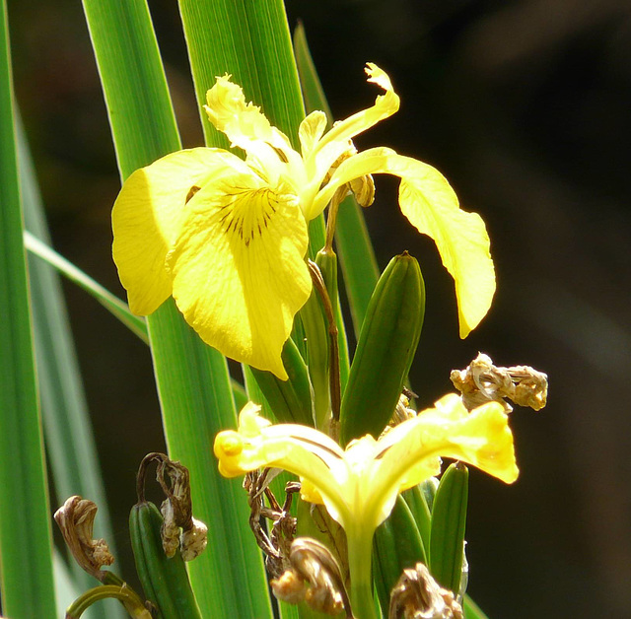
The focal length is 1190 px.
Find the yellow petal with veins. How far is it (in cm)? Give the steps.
Location: (243, 268)
Edges: (235, 168), (250, 365)
Apparent span = √((250 − 235)² + (365 − 168)²) = 198 px
Actual span ≈ 4.5 cm
Distance from the camera = focal length × actual span ÷ apparent span = 1190 × 4.5 ÷ 198 = 27.0 cm
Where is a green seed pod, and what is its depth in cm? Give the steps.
Location: (384, 349)
Edges: (356, 438), (411, 256)
Apparent span = √((411 − 356)² + (438 − 256)²) = 190 px
Actual span ≈ 4.4 cm
Distance from the camera = focal length × actual span ÷ apparent span = 1190 × 4.4 ÷ 190 = 27.6 cm
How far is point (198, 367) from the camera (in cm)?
36.6
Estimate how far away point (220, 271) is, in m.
0.267
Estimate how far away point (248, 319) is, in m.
0.262
